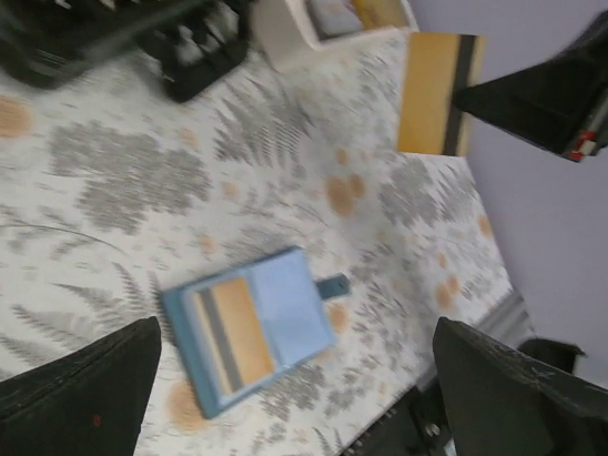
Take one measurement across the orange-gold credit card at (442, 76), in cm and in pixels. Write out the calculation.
Physical size ≈ 8.4 cm
Opposite edges: (433, 153), (448, 33)
Apparent size = sqrt((448 - 433)^2 + (153 - 33)^2) = 121 px
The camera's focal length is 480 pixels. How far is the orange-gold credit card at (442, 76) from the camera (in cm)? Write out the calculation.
Depth = focal length * physical size / apparent size = 480 * 8.4 / 121 = 33.3 cm
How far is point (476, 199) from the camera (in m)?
0.807
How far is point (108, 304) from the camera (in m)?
0.335
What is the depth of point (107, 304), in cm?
33.4
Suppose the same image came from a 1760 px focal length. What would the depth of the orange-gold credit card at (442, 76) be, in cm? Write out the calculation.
Depth = focal length * physical size / apparent size = 1760 * 8.4 / 121 = 122.2 cm
